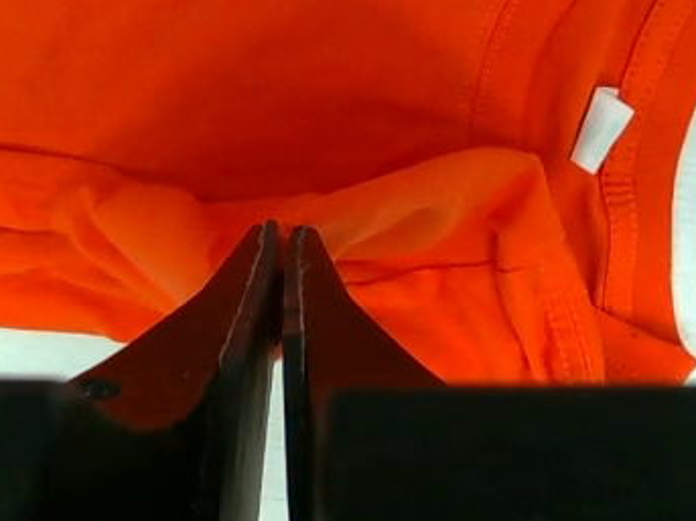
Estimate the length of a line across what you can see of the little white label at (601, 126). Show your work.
Real span ~ 2.8 cm
Edge pixels: (581, 167), (619, 92)
Apparent span = sqrt((619 - 581)**2 + (167 - 92)**2) = 84 px
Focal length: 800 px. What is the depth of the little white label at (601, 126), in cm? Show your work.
Distance = focal length * real span / apparent span = 800 * 2.8 / 84 = 26.7 cm
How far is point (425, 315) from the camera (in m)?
0.304
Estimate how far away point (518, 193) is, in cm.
27.9
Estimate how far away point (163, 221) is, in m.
0.290
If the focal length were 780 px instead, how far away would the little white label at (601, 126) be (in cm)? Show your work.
Distance = focal length * real span / apparent span = 780 * 2.8 / 84 = 26.0 cm
